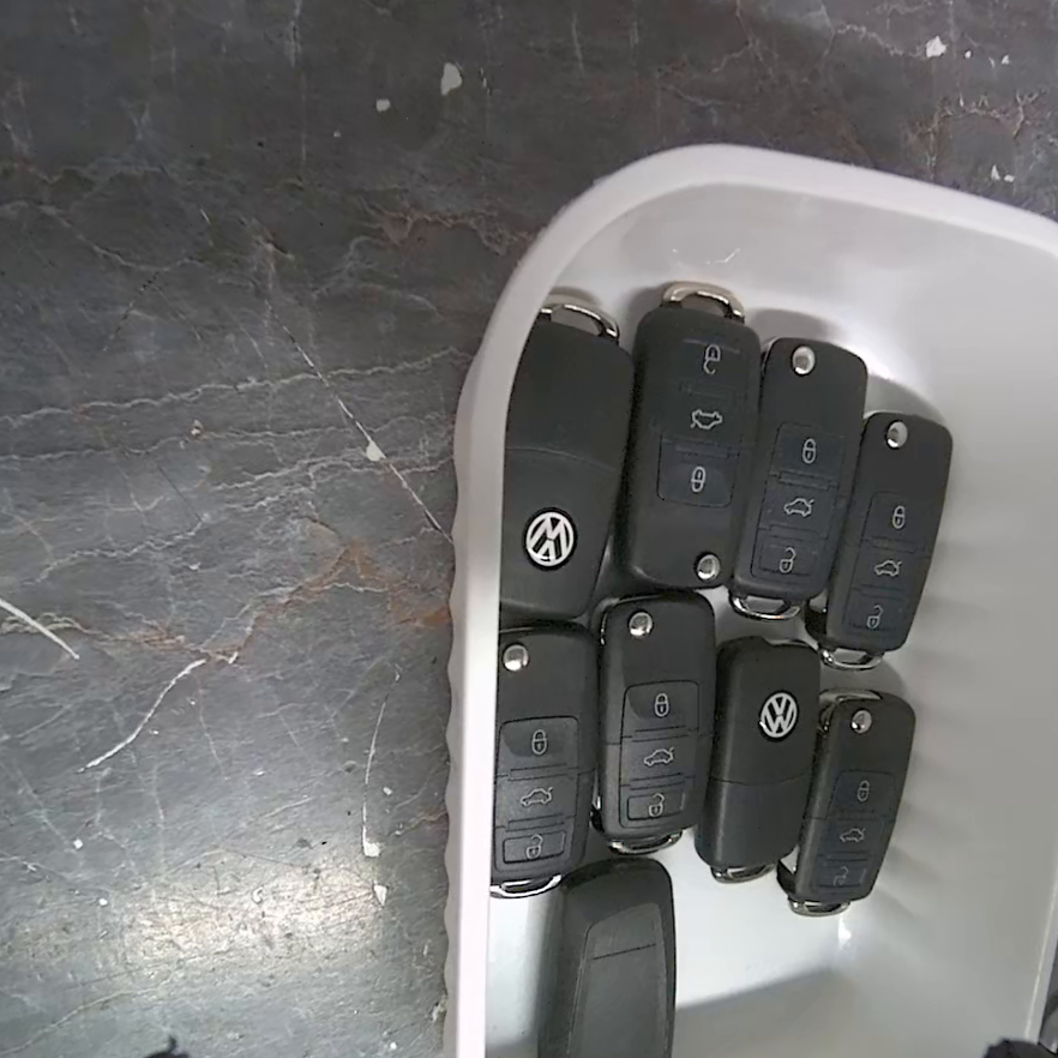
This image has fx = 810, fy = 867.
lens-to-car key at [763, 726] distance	9 inches.
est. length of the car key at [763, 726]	3 inches.
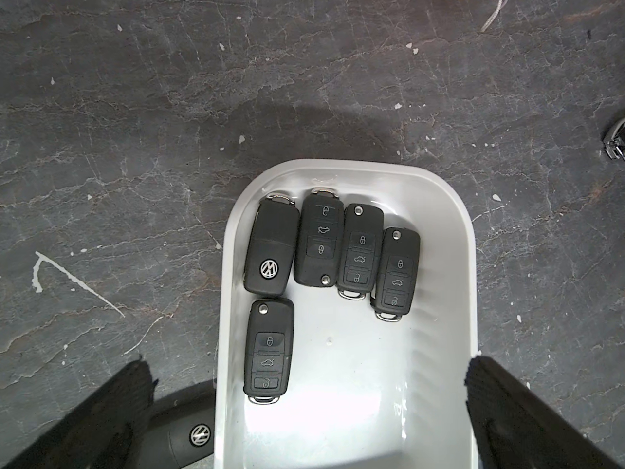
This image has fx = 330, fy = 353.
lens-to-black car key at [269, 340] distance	9 inches.
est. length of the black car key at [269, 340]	3 inches.
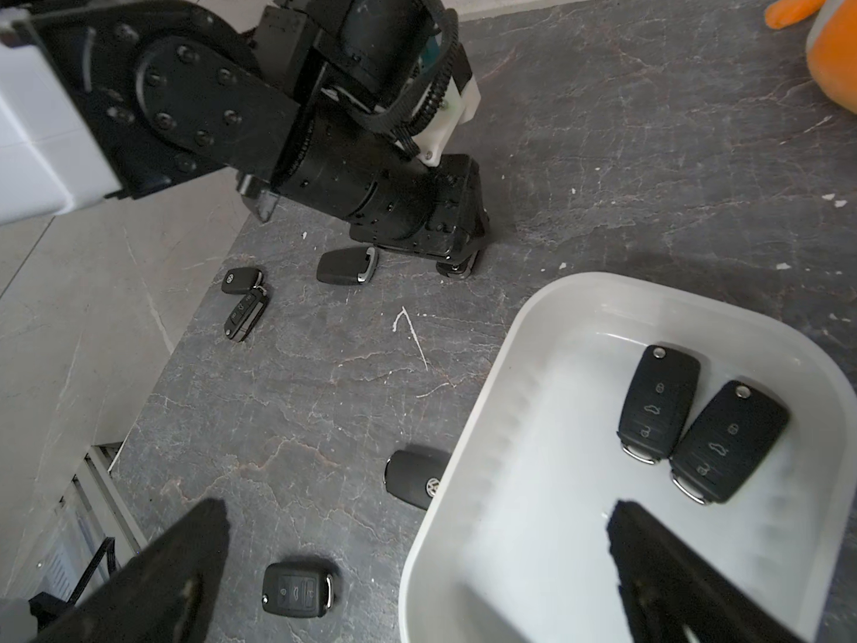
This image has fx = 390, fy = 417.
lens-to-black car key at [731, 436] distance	9 inches.
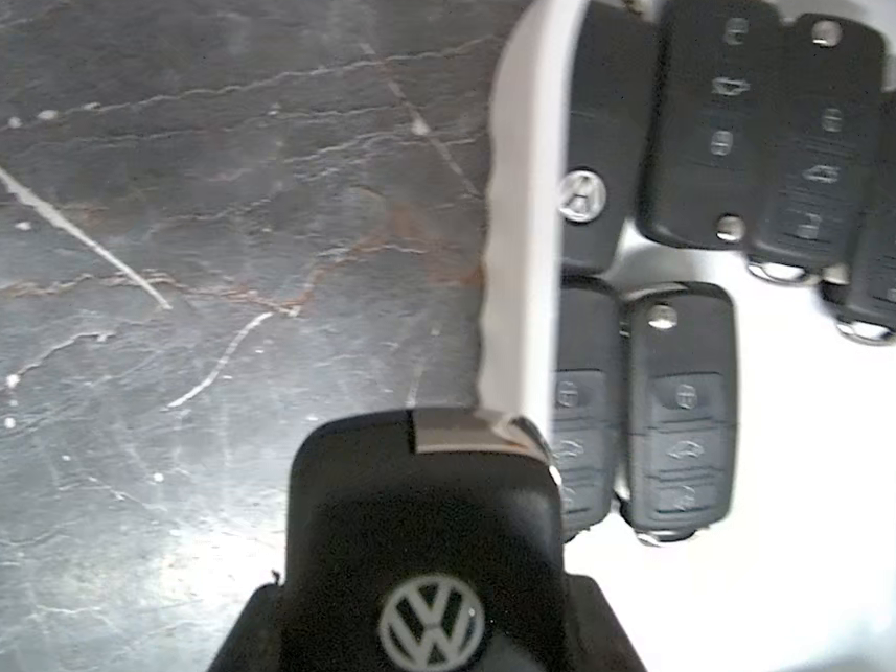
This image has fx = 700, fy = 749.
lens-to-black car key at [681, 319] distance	7 inches.
